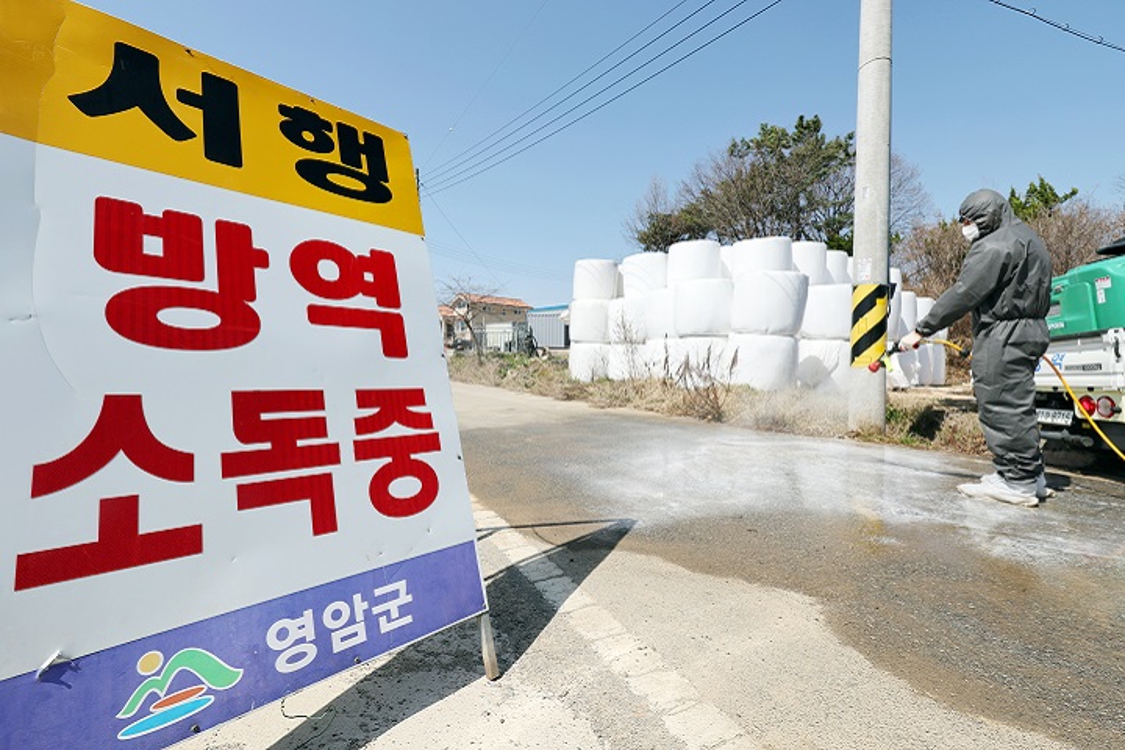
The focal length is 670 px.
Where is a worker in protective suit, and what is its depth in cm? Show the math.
Pixel: (1000, 339)
Edge pixels: (991, 192), (1013, 502)
Span in pixels = √((1013 − 991)² + (502 − 192)²) = 311 px
Physical span ≈ 156.1 cm
Distance from the camera = focal length × physical span / span in pixels = 670 × 156.1 / 311 = 336.3 cm
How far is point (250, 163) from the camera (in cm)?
201.2
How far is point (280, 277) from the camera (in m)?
1.997
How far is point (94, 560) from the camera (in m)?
1.675
